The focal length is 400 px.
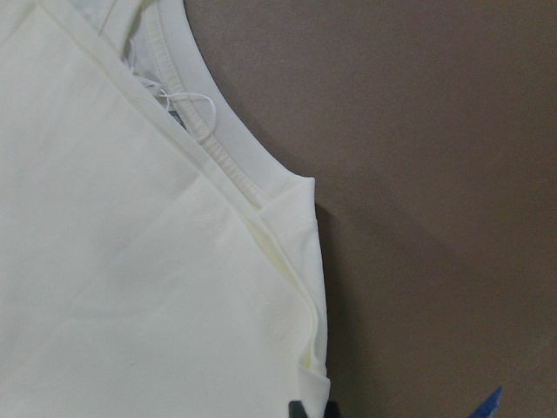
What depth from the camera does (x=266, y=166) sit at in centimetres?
22.9

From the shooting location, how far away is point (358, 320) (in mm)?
213

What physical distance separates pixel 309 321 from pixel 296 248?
0.036 m

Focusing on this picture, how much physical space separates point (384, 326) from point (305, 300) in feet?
0.154

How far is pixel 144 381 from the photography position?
0.228 metres

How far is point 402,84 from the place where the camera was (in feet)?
0.738

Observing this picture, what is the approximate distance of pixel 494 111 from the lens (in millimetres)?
214

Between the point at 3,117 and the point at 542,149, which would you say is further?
the point at 3,117

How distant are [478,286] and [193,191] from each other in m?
0.162

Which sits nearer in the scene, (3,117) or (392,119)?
(392,119)

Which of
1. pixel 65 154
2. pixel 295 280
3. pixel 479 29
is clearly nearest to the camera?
pixel 295 280

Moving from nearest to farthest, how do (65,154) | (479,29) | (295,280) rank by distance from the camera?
(295,280), (479,29), (65,154)

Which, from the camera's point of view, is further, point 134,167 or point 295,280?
point 134,167

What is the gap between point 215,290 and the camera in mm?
226

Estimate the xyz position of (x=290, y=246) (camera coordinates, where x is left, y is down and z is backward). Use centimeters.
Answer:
(-0.5, 2.0, -20.3)

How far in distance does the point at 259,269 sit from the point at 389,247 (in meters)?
0.070

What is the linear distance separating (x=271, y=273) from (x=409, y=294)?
0.238ft

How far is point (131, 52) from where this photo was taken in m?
0.251

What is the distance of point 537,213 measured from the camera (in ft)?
0.668

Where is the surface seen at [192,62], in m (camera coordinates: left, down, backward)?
(0.053, -0.089, -0.246)

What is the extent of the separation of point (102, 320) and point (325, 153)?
16.4 centimetres

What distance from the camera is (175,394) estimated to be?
22.4 centimetres

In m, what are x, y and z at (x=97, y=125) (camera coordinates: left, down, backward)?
(0.114, -0.051, -0.252)
